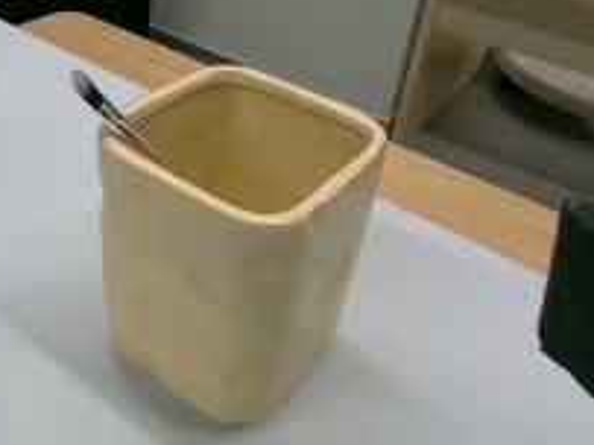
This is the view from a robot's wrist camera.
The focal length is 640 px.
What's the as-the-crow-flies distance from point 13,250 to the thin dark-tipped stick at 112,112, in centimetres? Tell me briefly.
Around 14 cm, point to point.

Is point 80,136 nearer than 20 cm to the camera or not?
No.

